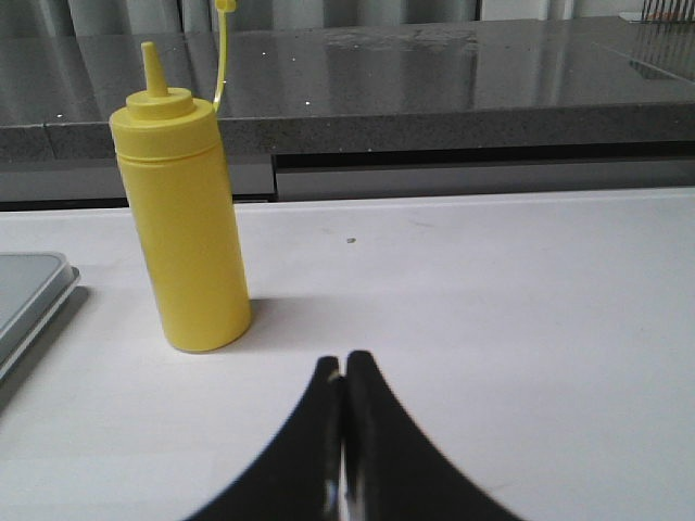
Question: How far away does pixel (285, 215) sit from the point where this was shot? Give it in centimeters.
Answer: 56 cm

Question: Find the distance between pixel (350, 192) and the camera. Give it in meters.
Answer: 0.60 m

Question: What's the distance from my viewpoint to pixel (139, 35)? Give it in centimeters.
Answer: 105 cm

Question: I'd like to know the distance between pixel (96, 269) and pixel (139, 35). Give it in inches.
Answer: 29 in

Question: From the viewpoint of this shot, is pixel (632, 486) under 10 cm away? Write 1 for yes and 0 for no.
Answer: 0

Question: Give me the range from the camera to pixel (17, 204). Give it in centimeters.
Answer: 60 cm

